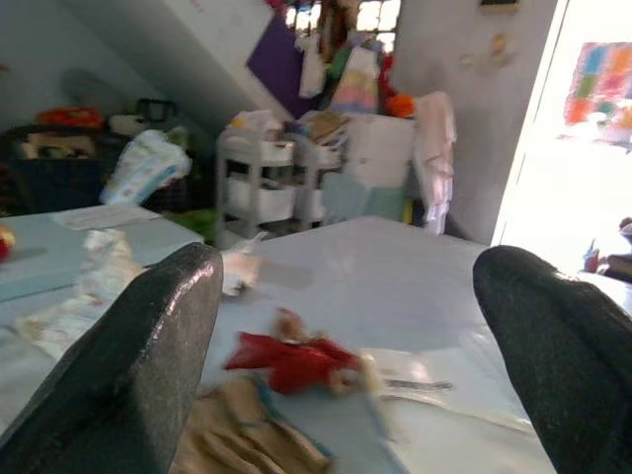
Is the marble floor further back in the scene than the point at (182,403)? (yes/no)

I don't see the marble floor anywhere in the frame.

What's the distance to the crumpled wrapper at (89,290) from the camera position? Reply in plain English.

The scene depth at the crumpled wrapper at (89,290) is 33.5 cm.

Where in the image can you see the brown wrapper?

(246,434)

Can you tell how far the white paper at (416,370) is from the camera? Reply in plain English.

From the viewpoint of this photo, the white paper at (416,370) is 31.5 cm away.

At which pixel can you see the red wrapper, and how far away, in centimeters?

(291,360), 27.4 cm

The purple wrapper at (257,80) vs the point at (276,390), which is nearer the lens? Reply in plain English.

I can't find the purple wrapper in this picture.

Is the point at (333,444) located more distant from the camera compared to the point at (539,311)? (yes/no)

Yes.

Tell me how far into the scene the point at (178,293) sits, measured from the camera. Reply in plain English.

The depth of the point at (178,293) is 7.1 cm.

